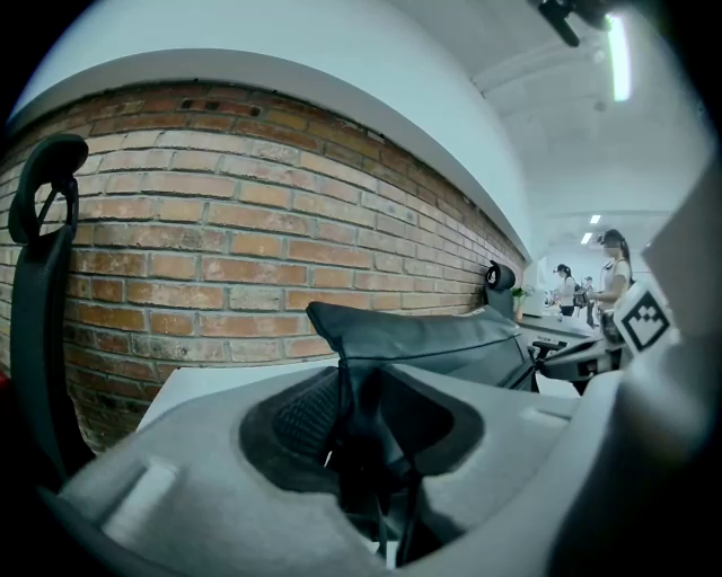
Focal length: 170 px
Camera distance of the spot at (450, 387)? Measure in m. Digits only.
0.064

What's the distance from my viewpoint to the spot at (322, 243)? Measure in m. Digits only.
0.400

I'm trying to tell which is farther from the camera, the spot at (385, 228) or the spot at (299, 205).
spot at (385, 228)

